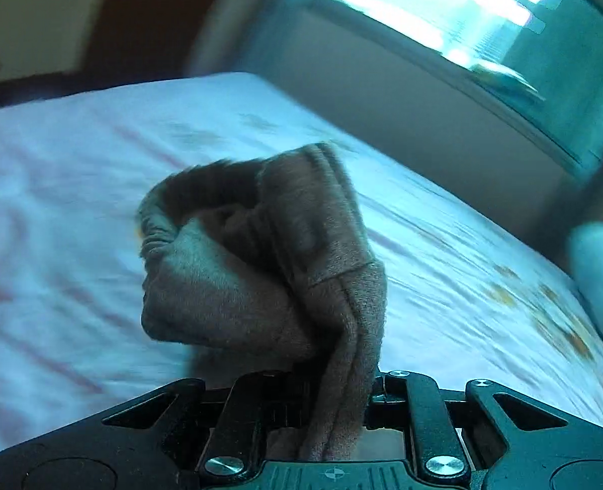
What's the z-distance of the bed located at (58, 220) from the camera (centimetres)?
33.4 centimetres
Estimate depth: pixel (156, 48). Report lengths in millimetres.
1730 millimetres
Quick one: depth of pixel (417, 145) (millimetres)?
1638 millimetres
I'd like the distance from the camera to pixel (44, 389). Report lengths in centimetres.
20.0 centimetres
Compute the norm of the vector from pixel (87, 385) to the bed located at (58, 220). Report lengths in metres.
0.196 metres
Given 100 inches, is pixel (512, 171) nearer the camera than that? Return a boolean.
true
